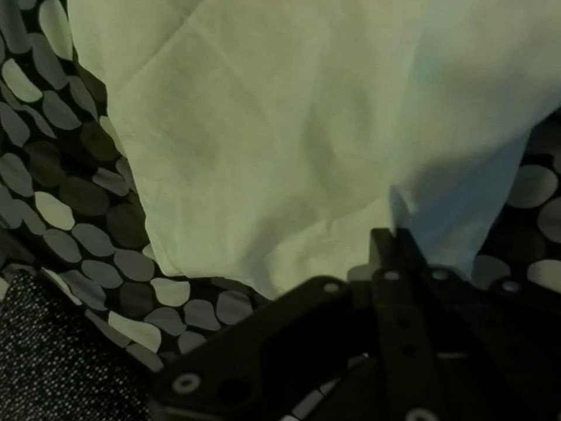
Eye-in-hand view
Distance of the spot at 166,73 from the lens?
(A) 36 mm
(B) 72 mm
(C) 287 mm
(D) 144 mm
(C) 287 mm
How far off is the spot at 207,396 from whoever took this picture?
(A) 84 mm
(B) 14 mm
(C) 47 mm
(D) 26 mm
(A) 84 mm
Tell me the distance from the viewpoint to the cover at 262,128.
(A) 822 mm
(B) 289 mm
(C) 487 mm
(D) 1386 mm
(B) 289 mm
